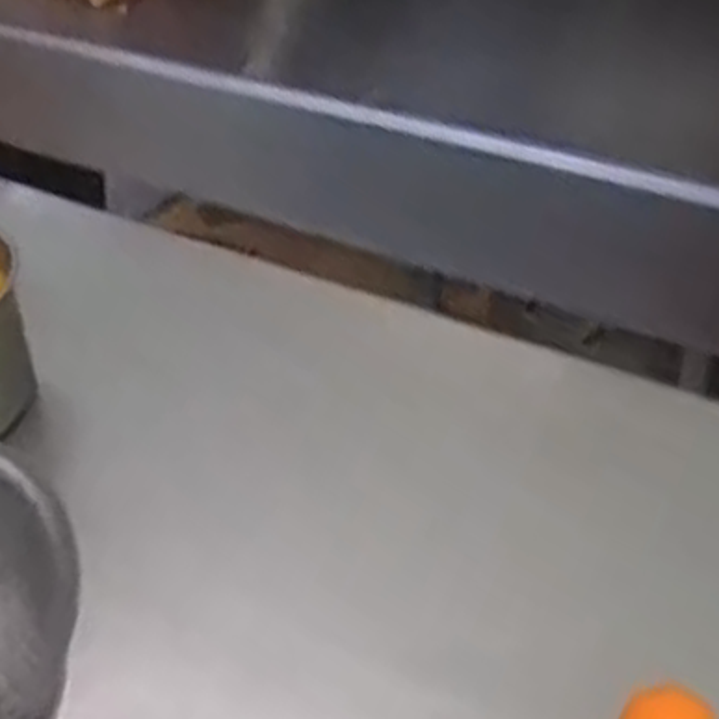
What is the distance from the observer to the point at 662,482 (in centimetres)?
84.8

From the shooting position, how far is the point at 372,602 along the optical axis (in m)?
0.77

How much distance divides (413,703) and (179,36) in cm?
50.8

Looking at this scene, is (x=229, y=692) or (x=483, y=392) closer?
(x=229, y=692)

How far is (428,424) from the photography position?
0.84 meters

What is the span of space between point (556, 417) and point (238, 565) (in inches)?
8.64

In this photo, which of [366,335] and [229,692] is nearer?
[229,692]

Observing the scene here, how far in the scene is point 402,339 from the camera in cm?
85.9

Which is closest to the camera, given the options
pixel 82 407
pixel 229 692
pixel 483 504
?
pixel 229 692

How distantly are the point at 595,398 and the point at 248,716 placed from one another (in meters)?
0.29

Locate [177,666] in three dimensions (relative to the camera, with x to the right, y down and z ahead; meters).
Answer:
(-0.097, 0.162, 0.733)

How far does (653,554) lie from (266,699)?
0.24 metres

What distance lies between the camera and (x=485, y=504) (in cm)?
81.7

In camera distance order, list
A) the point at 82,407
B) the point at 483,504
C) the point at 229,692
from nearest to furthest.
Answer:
the point at 229,692
the point at 483,504
the point at 82,407

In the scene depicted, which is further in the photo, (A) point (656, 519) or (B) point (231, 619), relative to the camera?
(A) point (656, 519)

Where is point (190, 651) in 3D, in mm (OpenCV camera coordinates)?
(-90, 155, 737)

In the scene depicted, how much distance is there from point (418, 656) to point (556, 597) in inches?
3.53

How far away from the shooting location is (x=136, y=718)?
71.9 centimetres

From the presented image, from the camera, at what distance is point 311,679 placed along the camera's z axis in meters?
0.74

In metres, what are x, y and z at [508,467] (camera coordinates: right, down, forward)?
(0.089, 0.064, 0.830)

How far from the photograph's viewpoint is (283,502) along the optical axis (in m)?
0.80

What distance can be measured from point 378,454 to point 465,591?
0.10m

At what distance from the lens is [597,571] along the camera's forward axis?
806 mm
